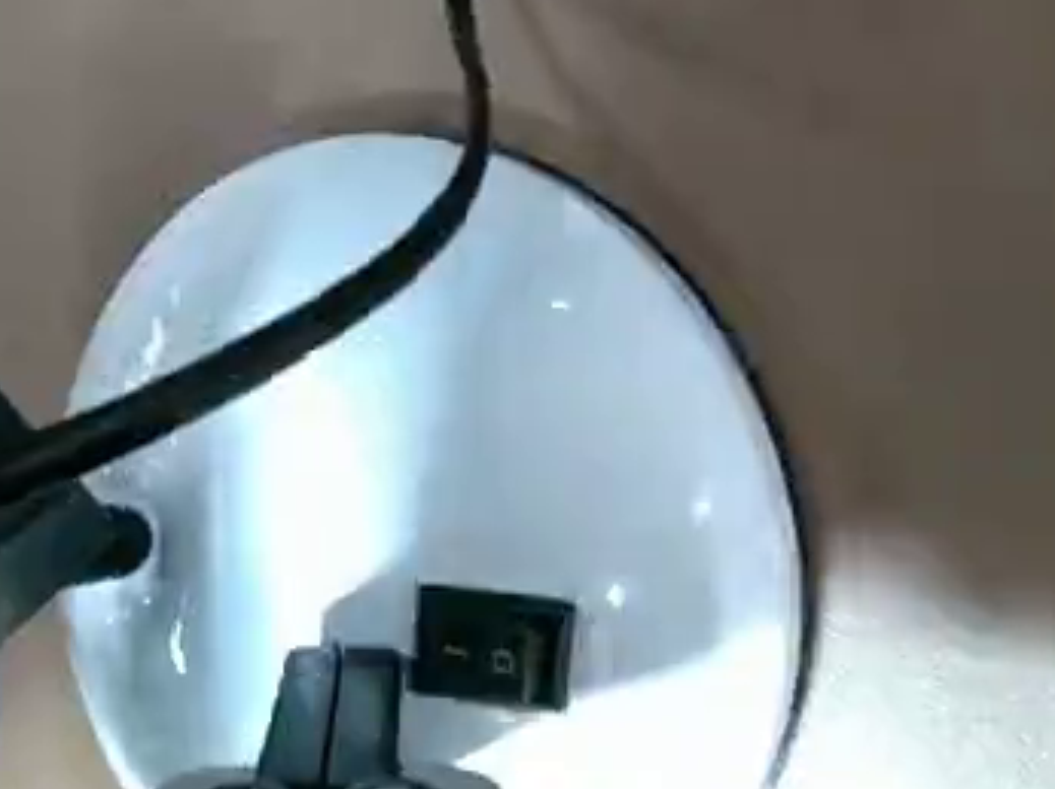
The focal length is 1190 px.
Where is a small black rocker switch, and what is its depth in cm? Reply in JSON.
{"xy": [489, 641], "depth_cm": 17.8}
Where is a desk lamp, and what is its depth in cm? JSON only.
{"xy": [449, 437], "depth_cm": 18.4}
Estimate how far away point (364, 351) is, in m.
0.191
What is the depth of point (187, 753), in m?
0.207
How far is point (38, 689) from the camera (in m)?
0.245
